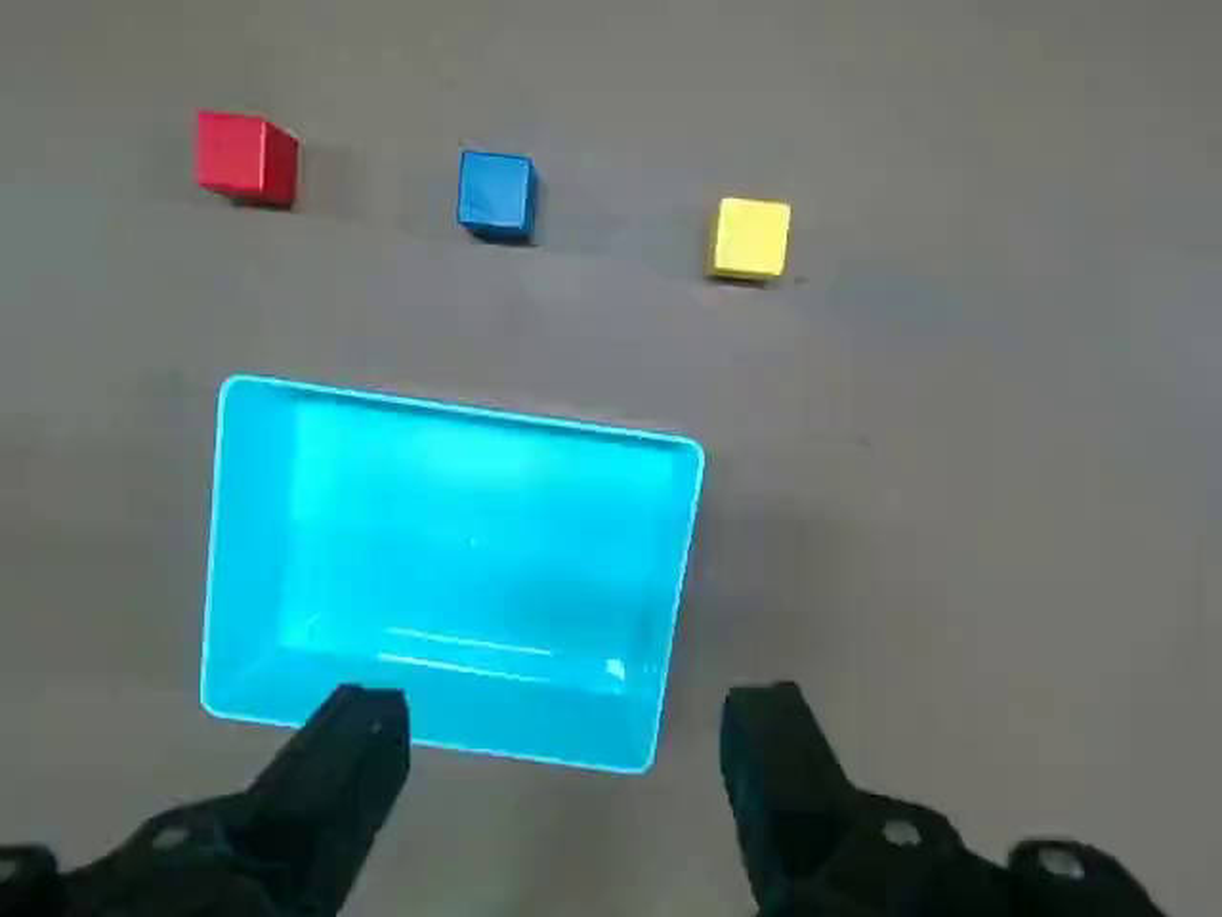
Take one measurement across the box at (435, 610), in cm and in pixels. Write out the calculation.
Real size ≈ 25.0 cm
Edge pixels: (417, 742), (465, 408)
Size in pixels = √((465 − 417)² + (742 − 408)²) = 337 px
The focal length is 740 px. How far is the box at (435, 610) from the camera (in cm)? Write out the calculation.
Distance = focal length × real size / size in pixels = 740 × 25.0 / 337 = 54.9 cm
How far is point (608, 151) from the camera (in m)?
0.55
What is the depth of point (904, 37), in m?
0.54
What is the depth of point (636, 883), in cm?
64.6
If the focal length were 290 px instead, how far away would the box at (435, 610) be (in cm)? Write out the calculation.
Distance = focal length × real size / size in pixels = 290 × 25.0 / 337 = 21.5 cm
